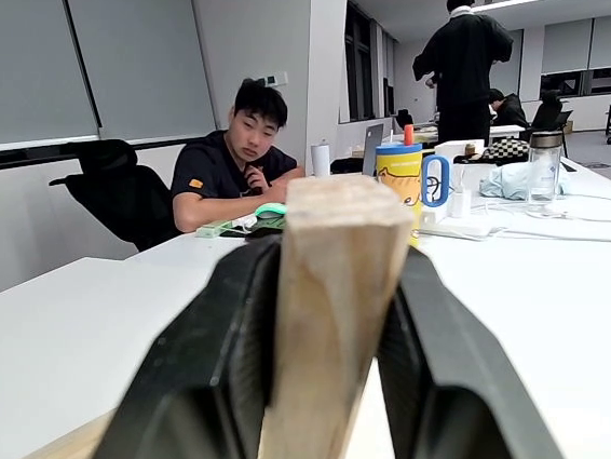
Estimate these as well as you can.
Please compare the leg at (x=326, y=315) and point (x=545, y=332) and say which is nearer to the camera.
Pretty sure it's the leg at (x=326, y=315).

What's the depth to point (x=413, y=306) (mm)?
The depth is 62 mm.

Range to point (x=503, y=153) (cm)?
Point (x=503, y=153) sits about 143 cm away.

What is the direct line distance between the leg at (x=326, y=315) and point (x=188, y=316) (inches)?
About 1 in.

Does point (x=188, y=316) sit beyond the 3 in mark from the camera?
no

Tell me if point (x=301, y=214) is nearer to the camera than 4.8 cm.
no

